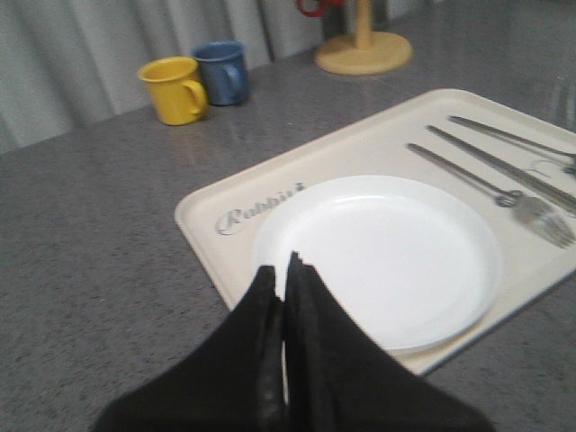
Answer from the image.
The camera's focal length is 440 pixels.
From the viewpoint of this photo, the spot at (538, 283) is 318 mm away.
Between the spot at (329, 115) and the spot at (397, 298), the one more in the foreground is the spot at (397, 298).
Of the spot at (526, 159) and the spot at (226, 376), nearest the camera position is the spot at (226, 376).
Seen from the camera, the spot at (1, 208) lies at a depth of 505 mm.
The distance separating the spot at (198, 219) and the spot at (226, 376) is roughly 374 mm.
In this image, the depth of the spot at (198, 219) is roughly 432 mm.
